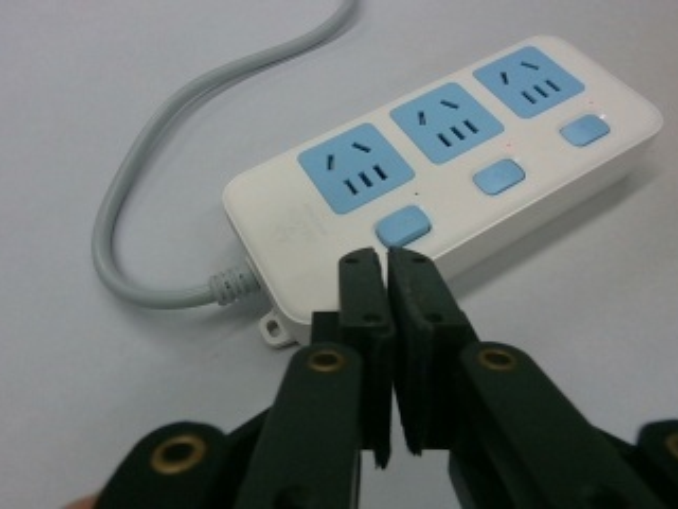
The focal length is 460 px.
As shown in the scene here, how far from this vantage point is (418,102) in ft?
0.618

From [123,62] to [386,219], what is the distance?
0.199 metres

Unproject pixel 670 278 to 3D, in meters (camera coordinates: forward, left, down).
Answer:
(0.175, -0.129, 0.009)

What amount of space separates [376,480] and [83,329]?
0.412 ft

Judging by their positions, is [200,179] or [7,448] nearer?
[7,448]

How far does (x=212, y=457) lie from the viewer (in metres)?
0.056

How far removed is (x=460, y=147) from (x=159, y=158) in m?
0.143

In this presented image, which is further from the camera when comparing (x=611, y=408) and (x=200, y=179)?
(x=200, y=179)

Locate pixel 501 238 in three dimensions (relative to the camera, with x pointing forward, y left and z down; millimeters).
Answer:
(170, -60, -6)

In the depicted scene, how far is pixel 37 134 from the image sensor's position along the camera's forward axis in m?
0.239

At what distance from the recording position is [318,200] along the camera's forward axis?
168mm

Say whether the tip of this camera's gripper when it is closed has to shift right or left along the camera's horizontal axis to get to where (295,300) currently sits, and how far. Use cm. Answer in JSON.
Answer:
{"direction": "left", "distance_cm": 2.5}

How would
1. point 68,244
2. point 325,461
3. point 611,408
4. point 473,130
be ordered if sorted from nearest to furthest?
point 325,461 → point 611,408 → point 473,130 → point 68,244

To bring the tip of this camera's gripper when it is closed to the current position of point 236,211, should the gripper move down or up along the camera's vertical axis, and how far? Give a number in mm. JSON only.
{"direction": "up", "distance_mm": 23}

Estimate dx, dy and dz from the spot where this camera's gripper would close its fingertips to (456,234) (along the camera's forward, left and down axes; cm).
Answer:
(4.4, -2.9, -1.4)

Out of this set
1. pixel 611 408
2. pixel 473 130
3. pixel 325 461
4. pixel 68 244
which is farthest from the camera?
pixel 68 244

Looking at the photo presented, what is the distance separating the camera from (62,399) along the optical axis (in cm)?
16.9

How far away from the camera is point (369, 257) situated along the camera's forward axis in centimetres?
10.4

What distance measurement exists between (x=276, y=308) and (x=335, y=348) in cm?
8.6

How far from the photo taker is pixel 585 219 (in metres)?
0.191

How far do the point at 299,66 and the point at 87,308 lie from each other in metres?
0.161

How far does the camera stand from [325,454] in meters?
0.053

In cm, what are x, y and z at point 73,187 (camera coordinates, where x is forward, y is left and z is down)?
(22.0, 12.7, -3.2)

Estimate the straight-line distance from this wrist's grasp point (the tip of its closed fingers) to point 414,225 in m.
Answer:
0.050

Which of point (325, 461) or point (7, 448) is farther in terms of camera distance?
point (7, 448)

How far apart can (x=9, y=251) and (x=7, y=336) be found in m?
0.042

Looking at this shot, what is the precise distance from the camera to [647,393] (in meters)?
0.156
